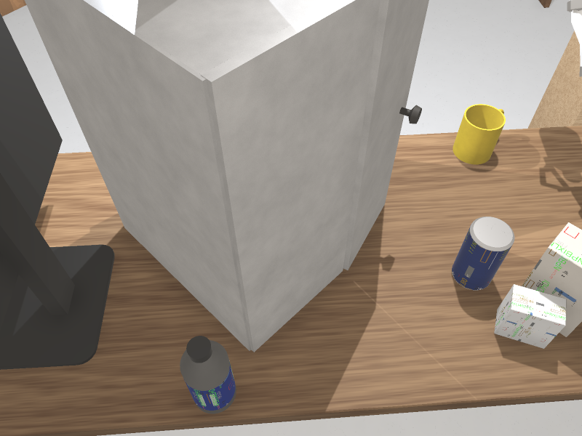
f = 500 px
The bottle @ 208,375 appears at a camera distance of 626 mm.
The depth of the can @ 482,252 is 756 mm.
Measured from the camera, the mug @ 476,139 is 970 mm away.
